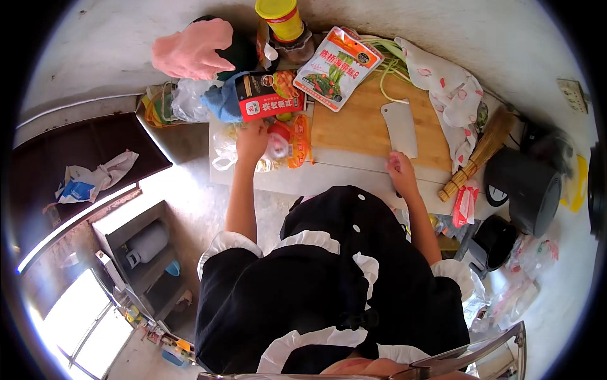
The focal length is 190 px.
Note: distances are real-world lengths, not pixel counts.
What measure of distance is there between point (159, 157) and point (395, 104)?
6.356 ft

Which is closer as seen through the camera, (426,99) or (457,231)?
(426,99)

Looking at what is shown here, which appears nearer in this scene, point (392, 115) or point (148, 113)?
point (392, 115)

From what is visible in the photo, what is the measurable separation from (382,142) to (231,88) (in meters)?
0.454

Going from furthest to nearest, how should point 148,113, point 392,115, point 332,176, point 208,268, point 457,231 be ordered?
point 148,113, point 457,231, point 332,176, point 392,115, point 208,268

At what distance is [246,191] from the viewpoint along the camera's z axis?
409 mm

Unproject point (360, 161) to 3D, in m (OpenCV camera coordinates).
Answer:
(0.150, -0.091, 0.553)

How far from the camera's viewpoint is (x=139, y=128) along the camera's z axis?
1348 mm

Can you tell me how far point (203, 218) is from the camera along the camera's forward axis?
175.0 centimetres

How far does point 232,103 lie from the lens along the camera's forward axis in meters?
0.464

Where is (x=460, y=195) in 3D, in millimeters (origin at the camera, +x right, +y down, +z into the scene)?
(547, 13, 544)

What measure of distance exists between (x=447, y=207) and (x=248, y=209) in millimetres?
669

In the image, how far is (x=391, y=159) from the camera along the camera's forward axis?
1.697 feet

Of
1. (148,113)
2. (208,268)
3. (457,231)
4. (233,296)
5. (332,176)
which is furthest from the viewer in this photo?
(148,113)

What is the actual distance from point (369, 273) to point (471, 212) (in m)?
0.636

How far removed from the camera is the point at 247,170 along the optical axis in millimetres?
407

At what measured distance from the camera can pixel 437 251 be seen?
369 millimetres

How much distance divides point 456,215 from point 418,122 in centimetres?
39.1

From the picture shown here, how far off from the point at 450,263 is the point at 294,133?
0.502 meters

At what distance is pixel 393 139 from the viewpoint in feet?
1.686

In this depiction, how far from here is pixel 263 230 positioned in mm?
1758

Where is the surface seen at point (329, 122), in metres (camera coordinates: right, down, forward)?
(0.057, -0.190, 0.511)

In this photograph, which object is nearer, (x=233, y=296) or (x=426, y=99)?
(x=233, y=296)
